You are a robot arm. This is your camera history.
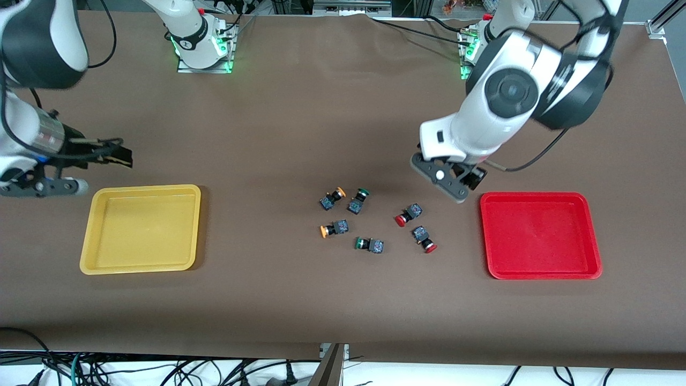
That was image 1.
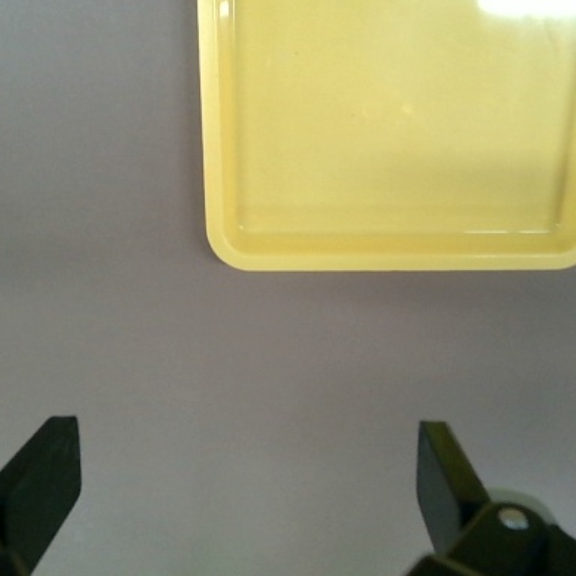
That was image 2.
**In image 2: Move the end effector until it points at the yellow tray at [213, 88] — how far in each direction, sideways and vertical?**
left by 0.047 meters; up by 0.129 meters

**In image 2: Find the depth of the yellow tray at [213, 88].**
0.442 meters

